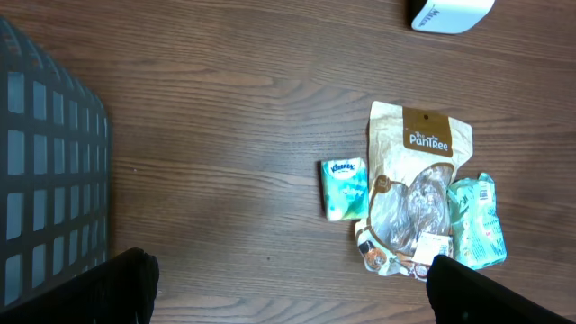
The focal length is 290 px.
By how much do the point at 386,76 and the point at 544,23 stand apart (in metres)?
0.278

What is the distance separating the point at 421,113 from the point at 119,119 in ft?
1.298

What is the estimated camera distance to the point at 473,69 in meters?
0.427

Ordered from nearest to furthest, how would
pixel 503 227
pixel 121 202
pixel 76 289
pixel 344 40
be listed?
1. pixel 76 289
2. pixel 121 202
3. pixel 344 40
4. pixel 503 227

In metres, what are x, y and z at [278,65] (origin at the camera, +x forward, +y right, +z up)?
(0.385, -0.015, 0.129)

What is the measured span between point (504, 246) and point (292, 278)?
29.1 centimetres

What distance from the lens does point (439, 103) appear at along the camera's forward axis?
1.368ft

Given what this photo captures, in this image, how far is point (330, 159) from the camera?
0.391m

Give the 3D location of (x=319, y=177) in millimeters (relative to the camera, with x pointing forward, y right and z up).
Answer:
(389, 39, -20)

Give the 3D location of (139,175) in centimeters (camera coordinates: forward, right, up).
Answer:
(35.7, -18.4, -1.6)

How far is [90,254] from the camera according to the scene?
0.276 meters

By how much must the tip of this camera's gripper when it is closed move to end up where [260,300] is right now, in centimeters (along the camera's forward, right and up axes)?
(27.8, -3.7, -14.3)

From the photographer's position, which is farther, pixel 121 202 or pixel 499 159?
pixel 499 159

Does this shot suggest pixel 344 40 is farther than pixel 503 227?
No

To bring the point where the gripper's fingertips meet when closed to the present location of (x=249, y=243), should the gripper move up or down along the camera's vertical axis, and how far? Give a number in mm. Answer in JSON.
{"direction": "down", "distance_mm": 69}

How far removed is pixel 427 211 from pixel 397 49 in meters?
0.226

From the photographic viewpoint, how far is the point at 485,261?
1.263 ft

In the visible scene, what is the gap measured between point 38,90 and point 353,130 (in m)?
0.326

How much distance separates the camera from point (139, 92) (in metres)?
0.360

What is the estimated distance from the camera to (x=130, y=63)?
35.9 cm

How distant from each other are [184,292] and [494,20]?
0.581 meters

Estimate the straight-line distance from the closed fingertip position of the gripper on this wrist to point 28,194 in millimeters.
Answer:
186

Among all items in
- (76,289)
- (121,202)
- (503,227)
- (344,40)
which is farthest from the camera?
(503,227)

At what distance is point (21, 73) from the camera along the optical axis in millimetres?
177

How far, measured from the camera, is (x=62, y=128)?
22.7 cm

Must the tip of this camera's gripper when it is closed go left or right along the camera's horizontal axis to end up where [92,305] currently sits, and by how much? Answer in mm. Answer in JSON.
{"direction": "left", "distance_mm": 46}

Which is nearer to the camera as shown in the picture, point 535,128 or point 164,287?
point 164,287
